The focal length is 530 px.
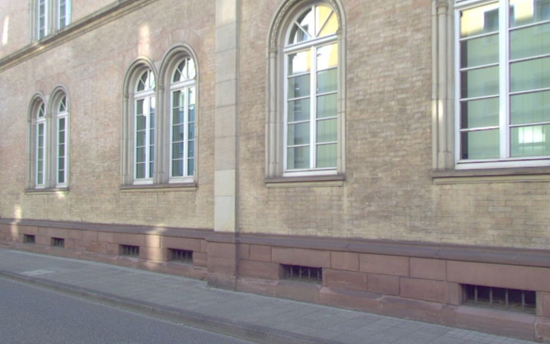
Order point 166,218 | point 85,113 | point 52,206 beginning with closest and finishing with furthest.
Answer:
point 166,218, point 85,113, point 52,206

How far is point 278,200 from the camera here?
27.0 ft

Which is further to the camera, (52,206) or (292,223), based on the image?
(52,206)

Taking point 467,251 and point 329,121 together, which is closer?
point 467,251

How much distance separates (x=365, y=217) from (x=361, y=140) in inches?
40.1

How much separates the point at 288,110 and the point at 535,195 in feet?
13.2

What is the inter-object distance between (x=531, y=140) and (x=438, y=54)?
4.90 ft

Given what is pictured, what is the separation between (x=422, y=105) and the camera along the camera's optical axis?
263 inches

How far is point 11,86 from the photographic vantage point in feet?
54.8

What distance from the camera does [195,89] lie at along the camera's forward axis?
33.5ft

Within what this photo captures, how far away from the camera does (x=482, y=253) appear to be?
6045 millimetres

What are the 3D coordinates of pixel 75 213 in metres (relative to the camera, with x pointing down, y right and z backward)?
(1.04, -5.12, -13.41)

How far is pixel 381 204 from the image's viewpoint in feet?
23.0

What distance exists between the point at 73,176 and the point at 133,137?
103 inches

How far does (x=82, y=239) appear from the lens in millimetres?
12914

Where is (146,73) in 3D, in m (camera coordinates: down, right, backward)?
(-2.16, -2.94, -11.98)

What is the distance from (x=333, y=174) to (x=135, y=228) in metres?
5.67

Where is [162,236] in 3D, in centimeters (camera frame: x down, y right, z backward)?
(127, -228, -1063)

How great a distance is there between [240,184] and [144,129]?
4.54m

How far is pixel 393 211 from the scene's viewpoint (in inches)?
270

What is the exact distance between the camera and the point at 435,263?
635 cm

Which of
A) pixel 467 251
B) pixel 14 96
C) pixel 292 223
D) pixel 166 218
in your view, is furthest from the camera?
pixel 14 96

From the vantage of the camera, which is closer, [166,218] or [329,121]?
[329,121]
